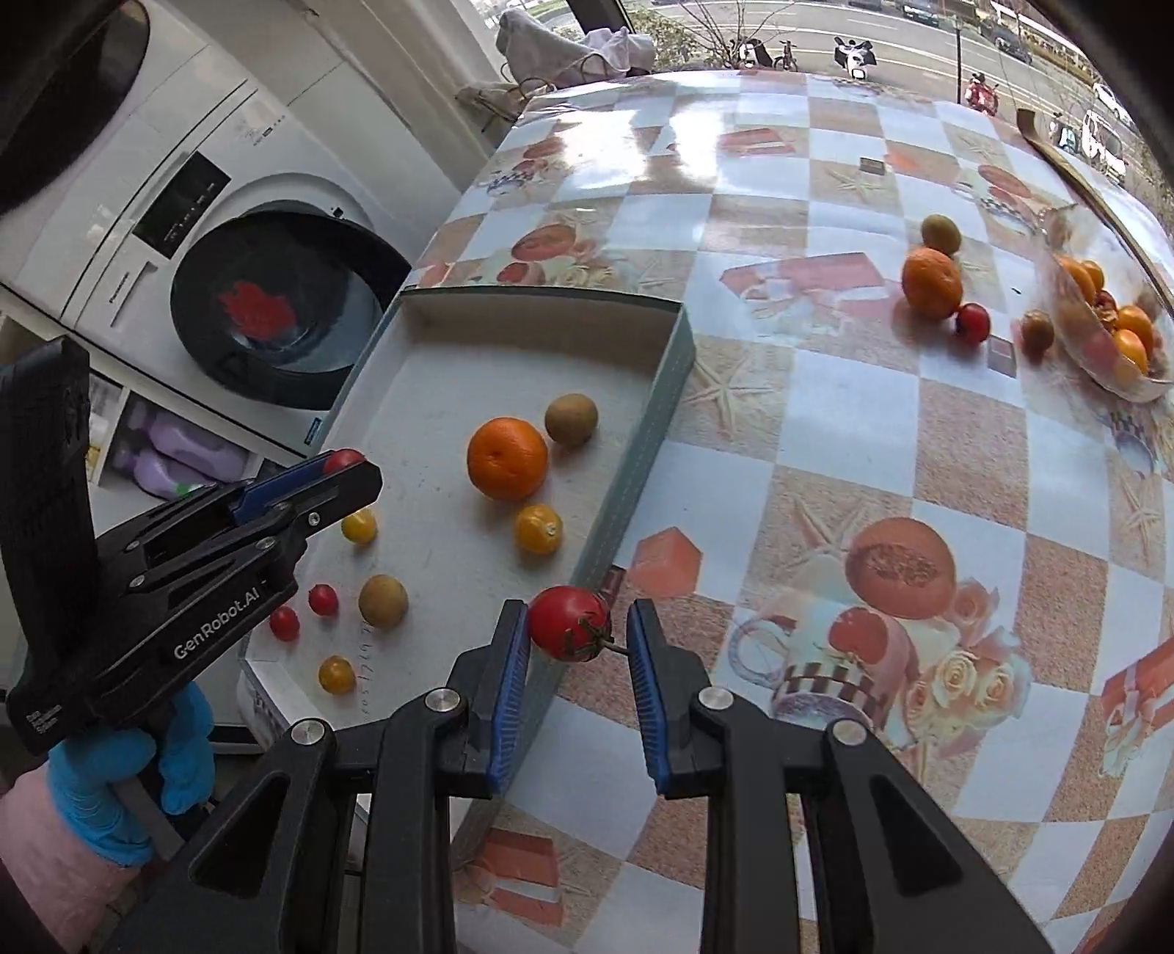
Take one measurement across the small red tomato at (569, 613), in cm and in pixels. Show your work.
Real span ≈ 2.1 cm
Opposite edges: (569, 586), (569, 661)
Span in pixels = 661 - 586 = 75 px
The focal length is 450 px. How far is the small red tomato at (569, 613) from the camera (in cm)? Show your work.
Depth = focal length * real span / span in pixels = 450 * 2.1 / 75 = 12.6 cm
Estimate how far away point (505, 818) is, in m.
0.178
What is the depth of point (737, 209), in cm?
23.5
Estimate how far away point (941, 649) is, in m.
0.131
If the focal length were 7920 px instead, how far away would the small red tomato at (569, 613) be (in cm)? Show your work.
Depth = focal length * real span / span in pixels = 7920 * 2.1 / 75 = 221.8 cm
